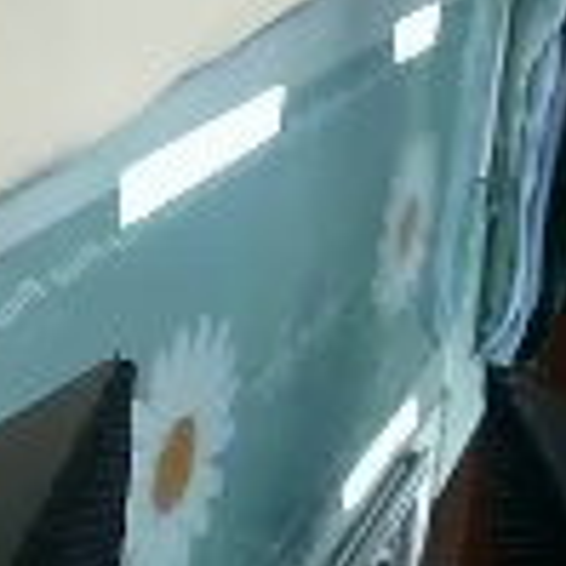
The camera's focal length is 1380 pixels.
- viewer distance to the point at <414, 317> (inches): 34.3
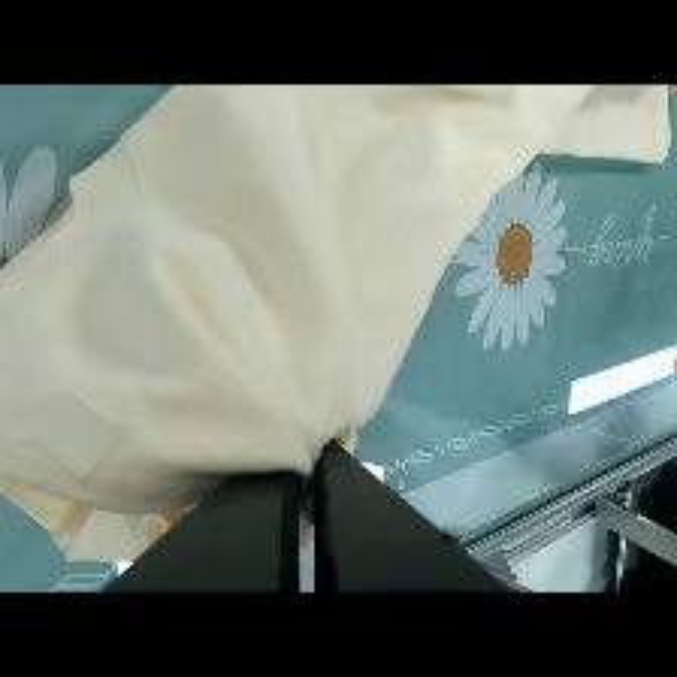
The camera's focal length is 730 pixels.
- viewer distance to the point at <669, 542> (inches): 20.5
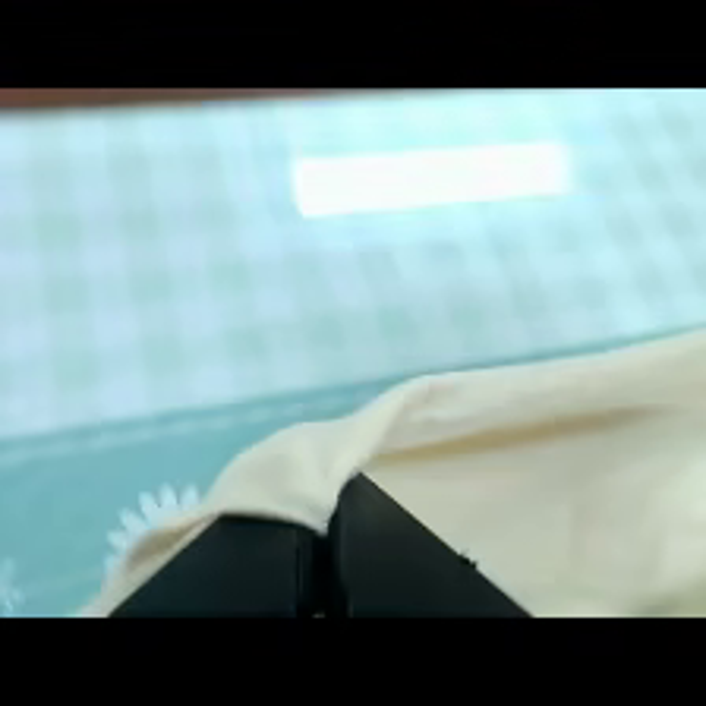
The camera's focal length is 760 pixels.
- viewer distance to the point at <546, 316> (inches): 31.6
